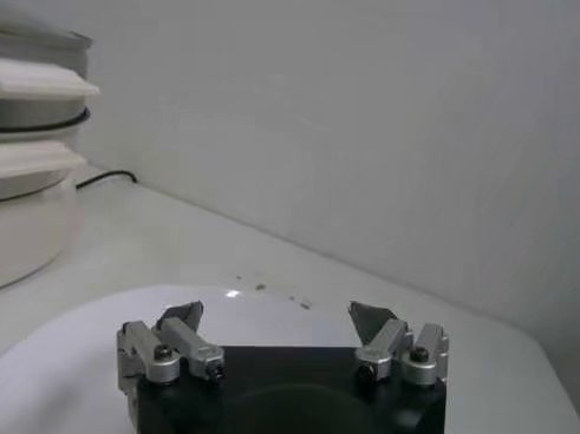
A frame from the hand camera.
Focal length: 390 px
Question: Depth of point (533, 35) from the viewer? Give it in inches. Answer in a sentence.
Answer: The distance from the camera to point (533, 35) is 18 inches.

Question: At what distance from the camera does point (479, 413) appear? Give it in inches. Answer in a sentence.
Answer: From where the picture was taken, point (479, 413) is about 14 inches away.

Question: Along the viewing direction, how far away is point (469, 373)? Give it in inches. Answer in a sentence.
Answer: Point (469, 373) sits 17 inches from the camera.

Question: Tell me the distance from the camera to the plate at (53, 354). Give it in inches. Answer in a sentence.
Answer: The plate at (53, 354) is at a depth of 10 inches.

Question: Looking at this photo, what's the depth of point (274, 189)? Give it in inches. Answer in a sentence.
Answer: Seen from the camera, point (274, 189) lies at a depth of 23 inches.

